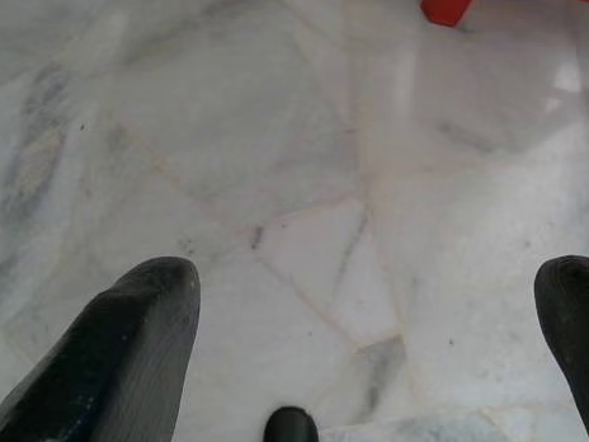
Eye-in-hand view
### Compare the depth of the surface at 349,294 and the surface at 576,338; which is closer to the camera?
The surface at 576,338

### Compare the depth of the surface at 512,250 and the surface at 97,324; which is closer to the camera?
The surface at 97,324

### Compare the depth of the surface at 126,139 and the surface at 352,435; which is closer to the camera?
The surface at 352,435

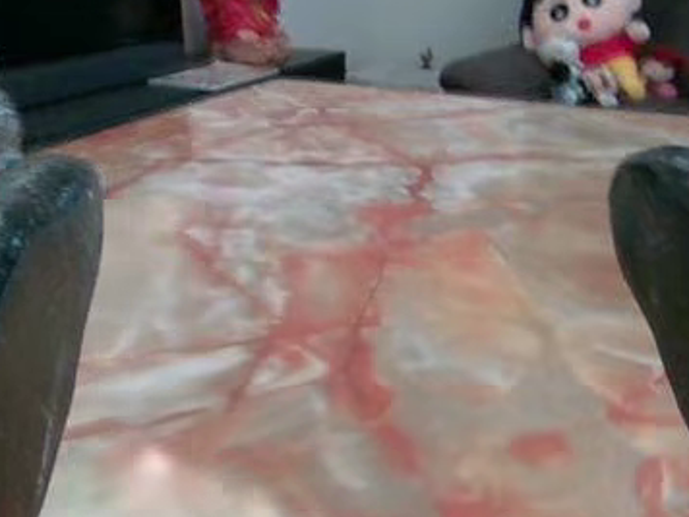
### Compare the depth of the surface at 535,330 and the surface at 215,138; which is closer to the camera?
The surface at 535,330

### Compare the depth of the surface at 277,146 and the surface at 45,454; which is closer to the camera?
The surface at 45,454

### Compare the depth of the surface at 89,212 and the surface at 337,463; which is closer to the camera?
The surface at 89,212

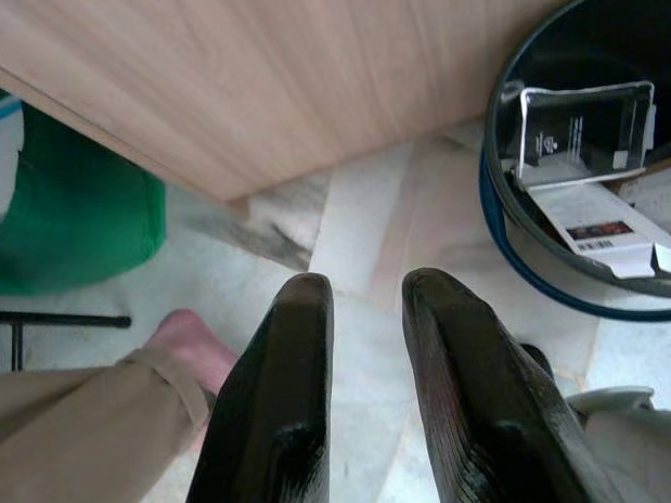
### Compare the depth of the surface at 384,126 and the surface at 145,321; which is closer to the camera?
The surface at 384,126

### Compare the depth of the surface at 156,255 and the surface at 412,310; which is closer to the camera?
The surface at 412,310

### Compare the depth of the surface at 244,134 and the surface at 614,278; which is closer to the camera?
The surface at 614,278

